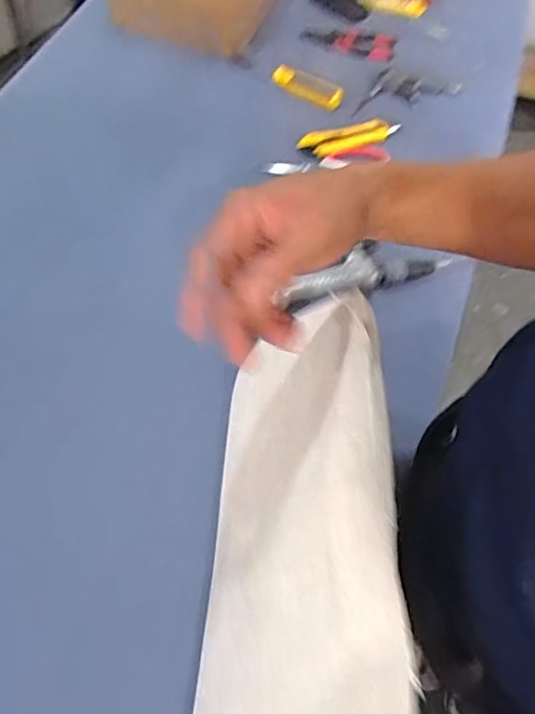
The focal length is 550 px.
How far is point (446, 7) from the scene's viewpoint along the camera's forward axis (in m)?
0.982

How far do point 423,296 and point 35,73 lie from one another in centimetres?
66.9

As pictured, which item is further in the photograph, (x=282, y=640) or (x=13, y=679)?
(x=13, y=679)

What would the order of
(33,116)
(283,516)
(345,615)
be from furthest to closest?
(33,116)
(283,516)
(345,615)

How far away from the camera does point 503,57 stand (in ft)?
2.941

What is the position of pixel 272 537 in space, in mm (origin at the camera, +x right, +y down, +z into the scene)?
(4, 134, 408)

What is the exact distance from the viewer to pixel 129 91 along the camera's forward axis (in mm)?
802

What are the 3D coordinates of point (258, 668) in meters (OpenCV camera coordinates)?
(-0.006, 0.215, 0.379)

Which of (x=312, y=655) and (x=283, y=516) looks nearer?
(x=312, y=655)

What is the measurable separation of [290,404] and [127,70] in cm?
64.0

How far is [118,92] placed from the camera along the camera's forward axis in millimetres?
804

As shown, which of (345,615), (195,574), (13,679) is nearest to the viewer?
(345,615)

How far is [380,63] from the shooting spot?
88.9 cm

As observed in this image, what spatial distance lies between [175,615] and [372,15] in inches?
39.59

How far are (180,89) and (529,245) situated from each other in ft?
2.067

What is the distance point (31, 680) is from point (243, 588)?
35.7 cm

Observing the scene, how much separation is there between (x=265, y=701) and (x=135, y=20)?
95.6 cm

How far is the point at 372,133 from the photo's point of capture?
2.668 feet

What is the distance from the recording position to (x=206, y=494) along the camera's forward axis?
76.2 cm

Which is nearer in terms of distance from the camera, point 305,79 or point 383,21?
point 305,79

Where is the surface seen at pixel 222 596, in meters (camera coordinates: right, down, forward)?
(-0.037, 0.199, 0.456)

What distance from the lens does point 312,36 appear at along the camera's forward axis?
89.7 centimetres

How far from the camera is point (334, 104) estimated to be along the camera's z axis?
2.776 ft
